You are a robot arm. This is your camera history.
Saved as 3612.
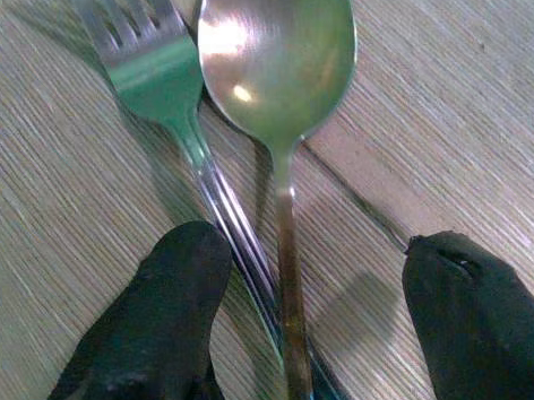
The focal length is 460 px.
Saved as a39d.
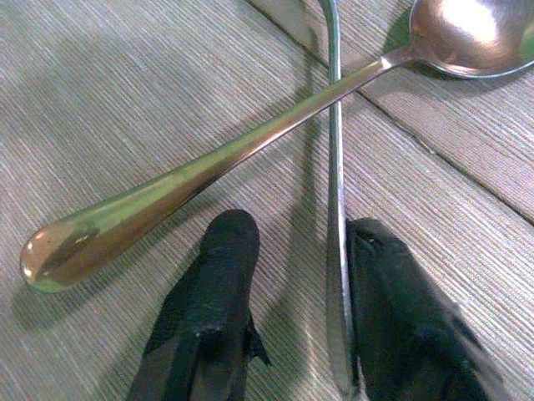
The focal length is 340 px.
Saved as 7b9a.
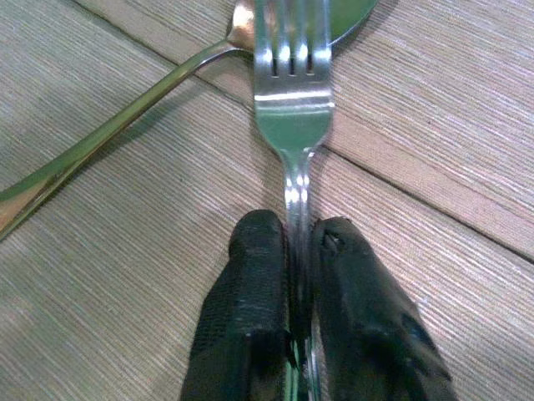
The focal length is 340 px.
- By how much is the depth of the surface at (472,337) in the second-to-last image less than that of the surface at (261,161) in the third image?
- 6cm.
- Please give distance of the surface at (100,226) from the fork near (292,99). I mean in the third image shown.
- Approx. 8cm.
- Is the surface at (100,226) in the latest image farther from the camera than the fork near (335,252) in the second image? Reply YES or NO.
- YES.
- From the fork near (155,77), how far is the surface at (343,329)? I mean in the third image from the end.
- Approx. 8cm.
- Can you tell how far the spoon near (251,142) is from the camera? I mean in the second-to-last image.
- Approx. 10cm.
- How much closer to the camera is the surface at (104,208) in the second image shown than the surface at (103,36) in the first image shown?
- 4cm.
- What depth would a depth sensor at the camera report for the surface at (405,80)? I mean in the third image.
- Approx. 12cm.
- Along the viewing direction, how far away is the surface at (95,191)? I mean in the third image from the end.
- Approx. 13cm.
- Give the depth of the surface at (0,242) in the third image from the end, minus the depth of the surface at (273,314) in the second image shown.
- 2cm.
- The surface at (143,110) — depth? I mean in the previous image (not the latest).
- Approx. 13cm.
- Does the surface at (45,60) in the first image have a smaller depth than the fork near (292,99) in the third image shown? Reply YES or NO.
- NO.
